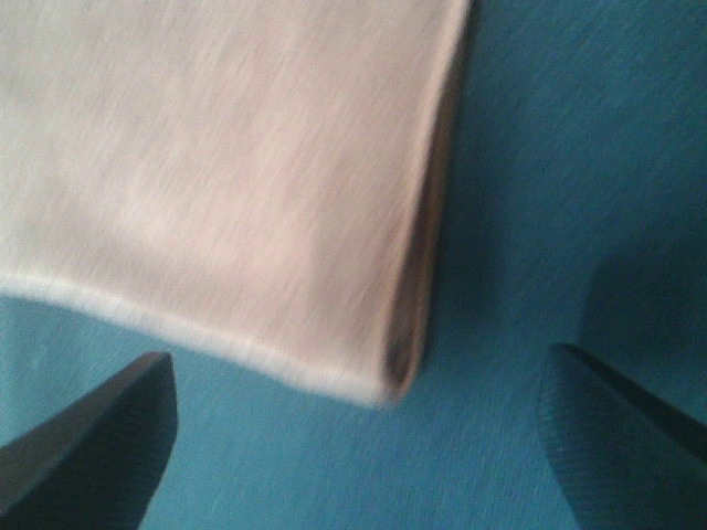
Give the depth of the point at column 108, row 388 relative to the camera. Somewhere near 99 millimeters.
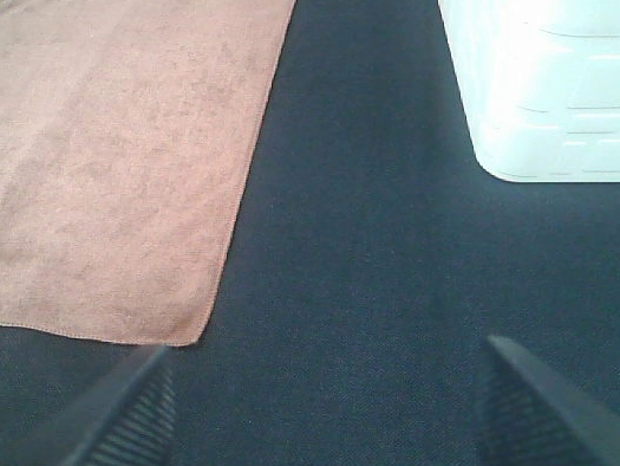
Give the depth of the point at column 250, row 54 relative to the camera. Somewhere near 550 millimeters.
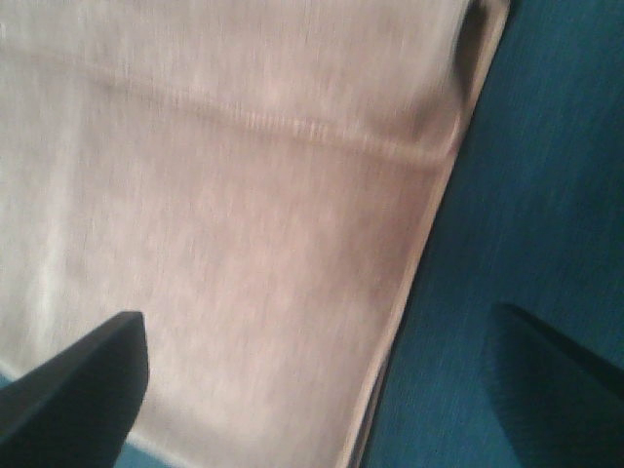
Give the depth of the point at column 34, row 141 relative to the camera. Somewhere near 242 millimeters.
